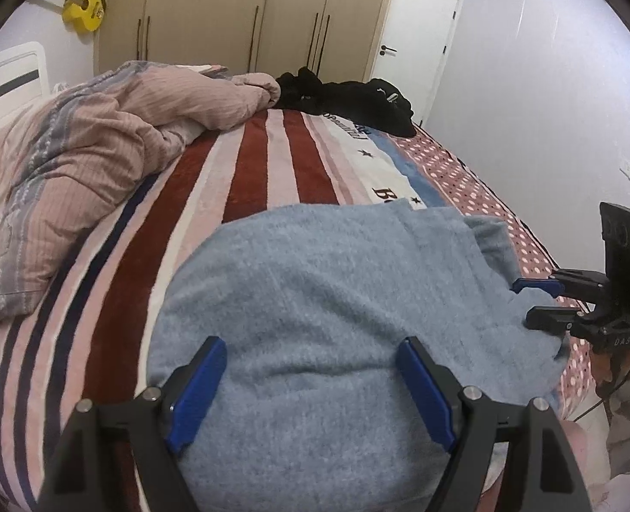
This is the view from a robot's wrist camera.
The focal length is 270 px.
How much distance separates the camera from point column 196, row 120?
[A] 30.1 cm
[B] 21.4 cm
[C] 42.4 cm
[D] 59.6 cm
D
Which object has the greater depth, point column 380, row 80 or point column 443, row 375?
[A] point column 443, row 375
[B] point column 380, row 80
B
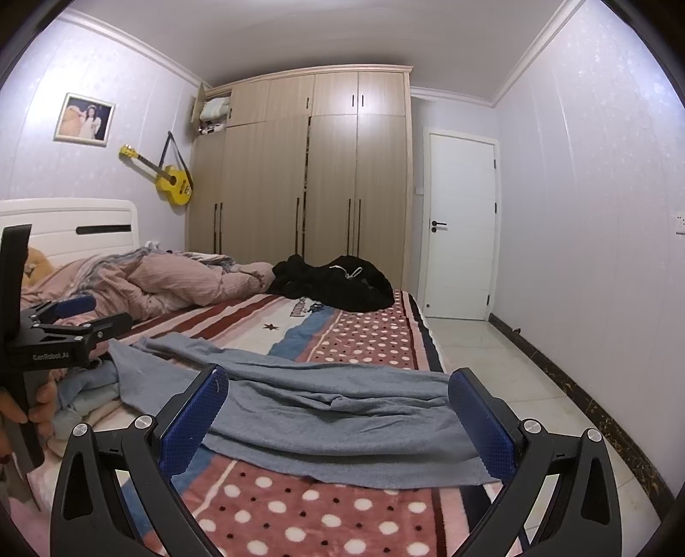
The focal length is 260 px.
How much distance separates the camera from point column 455, row 216?
[A] 132.0 cm
[B] 245.6 cm
B
Which object has the greater depth, point column 525, row 338 or point column 338, row 273?
[A] point column 525, row 338
[B] point column 338, row 273
A
